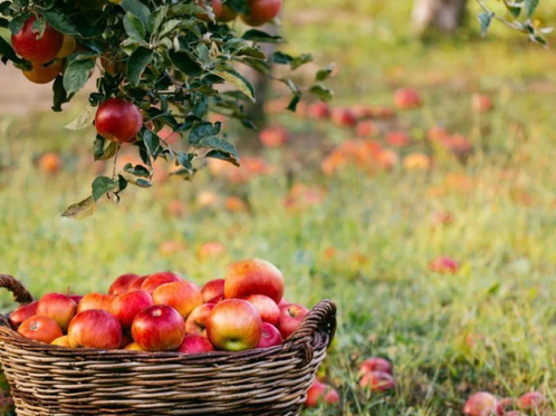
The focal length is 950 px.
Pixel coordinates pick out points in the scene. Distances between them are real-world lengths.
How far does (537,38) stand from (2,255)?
276 centimetres

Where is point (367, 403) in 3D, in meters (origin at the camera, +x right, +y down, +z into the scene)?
(0.29, 0.62, 3.03)

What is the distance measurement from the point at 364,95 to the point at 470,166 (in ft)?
7.22

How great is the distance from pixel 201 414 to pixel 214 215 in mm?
3022

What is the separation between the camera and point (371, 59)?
30.0 ft

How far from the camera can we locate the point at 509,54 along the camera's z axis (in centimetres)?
907

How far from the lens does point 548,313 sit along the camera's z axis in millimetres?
3690

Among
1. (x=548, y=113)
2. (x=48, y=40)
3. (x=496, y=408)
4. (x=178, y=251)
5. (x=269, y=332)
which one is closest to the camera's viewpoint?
(x=48, y=40)

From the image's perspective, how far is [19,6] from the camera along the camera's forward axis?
1.96 m

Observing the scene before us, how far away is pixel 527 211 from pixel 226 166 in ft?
6.09

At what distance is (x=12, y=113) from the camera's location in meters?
7.55

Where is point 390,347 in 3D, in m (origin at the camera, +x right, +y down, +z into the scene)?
(0.40, 0.50, 3.42)

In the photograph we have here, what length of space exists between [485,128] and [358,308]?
3.32 meters

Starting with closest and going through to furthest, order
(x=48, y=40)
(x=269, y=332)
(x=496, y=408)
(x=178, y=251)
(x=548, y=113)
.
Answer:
(x=48, y=40)
(x=269, y=332)
(x=496, y=408)
(x=178, y=251)
(x=548, y=113)

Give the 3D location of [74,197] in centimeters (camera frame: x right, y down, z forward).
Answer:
(-113, -6, 524)

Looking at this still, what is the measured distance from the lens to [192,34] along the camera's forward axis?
203cm

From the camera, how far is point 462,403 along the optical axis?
3074 millimetres

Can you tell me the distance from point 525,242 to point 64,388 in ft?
9.54

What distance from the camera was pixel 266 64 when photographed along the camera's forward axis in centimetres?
257

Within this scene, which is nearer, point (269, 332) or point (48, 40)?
point (48, 40)

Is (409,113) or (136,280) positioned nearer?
(136,280)

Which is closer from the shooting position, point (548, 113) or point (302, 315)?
point (302, 315)

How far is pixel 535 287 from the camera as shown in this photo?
390 centimetres
